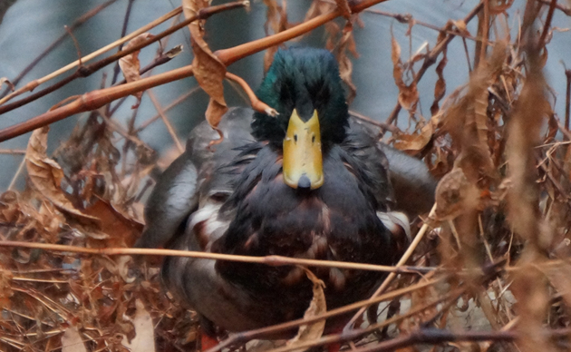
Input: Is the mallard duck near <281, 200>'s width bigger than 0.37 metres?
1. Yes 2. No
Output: 2
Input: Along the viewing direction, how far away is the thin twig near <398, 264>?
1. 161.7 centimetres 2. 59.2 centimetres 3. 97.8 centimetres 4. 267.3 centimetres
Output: 2
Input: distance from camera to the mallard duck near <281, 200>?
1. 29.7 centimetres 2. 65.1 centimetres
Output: 2
